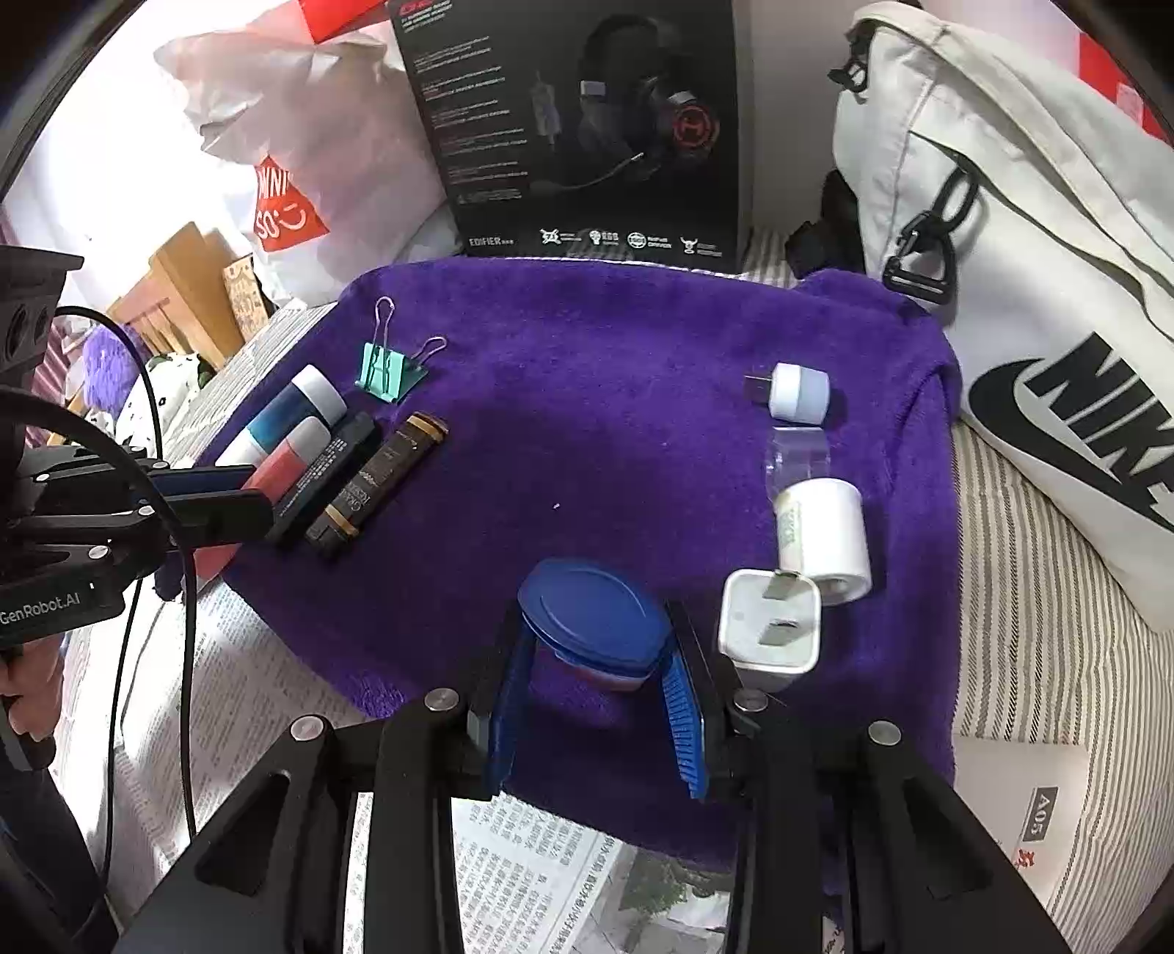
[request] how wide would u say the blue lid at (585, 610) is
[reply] 2.2cm.
